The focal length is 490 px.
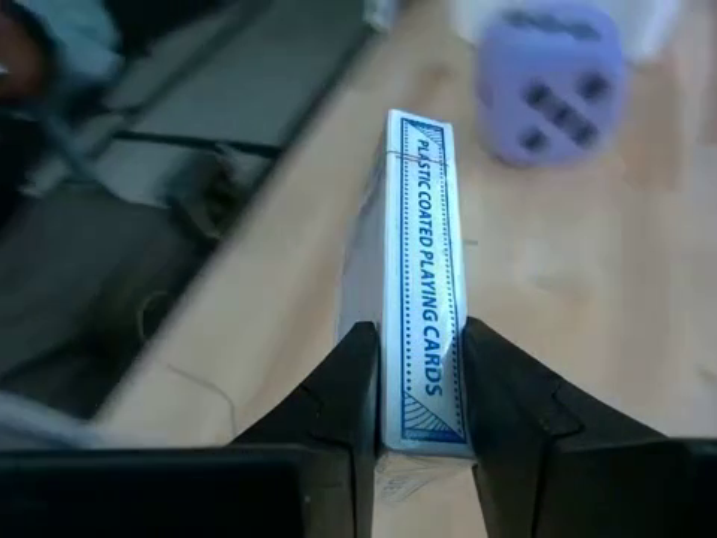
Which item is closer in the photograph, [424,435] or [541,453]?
[541,453]

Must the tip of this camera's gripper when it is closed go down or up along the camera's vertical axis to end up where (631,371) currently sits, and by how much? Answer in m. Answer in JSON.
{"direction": "down", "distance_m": 0.031}

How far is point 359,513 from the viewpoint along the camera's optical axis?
0.234 ft

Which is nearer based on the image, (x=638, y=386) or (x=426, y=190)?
(x=426, y=190)

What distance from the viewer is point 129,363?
0.956 ft

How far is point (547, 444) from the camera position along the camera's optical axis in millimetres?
58

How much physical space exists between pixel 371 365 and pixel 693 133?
34.8 cm

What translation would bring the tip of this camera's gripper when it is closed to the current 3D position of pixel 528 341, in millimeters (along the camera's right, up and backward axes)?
(73, -19, -139)

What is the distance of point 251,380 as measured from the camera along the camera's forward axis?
0.879ft

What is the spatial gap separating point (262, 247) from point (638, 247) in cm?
23.2

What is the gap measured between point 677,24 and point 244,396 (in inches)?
18.46

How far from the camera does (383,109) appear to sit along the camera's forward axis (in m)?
0.41

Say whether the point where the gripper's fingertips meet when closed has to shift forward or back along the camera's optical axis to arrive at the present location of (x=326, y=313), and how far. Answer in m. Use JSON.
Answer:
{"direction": "forward", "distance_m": 0.177}

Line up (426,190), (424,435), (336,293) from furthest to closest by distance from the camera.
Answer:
(336,293)
(426,190)
(424,435)

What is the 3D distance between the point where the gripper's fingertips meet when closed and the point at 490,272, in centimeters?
18.3

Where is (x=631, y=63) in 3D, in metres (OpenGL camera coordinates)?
(0.224, 0.169, -0.387)

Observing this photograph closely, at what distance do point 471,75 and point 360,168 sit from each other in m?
0.14

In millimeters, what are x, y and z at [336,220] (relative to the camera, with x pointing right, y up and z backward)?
(-14, 33, -332)

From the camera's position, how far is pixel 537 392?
0.07 metres

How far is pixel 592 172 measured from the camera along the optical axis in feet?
1.04

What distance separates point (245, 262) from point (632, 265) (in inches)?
9.23

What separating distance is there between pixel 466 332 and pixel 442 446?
0.074 feet

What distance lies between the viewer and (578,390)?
0.234ft

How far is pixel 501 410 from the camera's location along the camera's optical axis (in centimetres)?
7.4

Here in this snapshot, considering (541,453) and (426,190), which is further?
(426,190)

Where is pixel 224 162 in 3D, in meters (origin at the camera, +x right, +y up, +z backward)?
(-0.090, 0.072, -0.332)

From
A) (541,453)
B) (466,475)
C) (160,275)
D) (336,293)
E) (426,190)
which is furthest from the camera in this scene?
(160,275)
